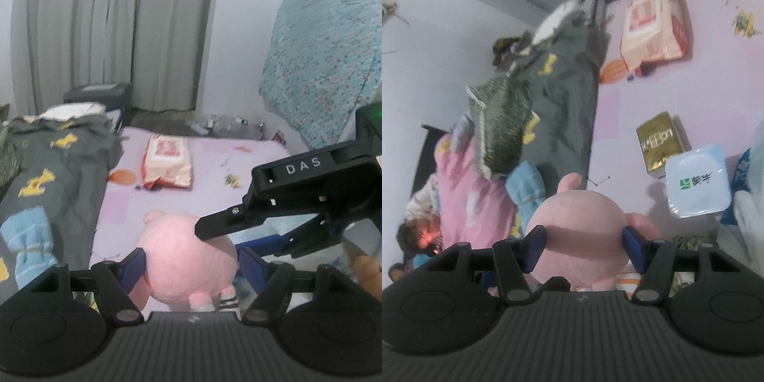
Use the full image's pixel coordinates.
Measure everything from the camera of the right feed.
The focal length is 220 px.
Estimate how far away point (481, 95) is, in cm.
68.3
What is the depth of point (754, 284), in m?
0.05
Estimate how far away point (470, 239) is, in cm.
48.0
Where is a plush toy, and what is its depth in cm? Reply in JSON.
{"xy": [578, 235], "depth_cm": 13.0}
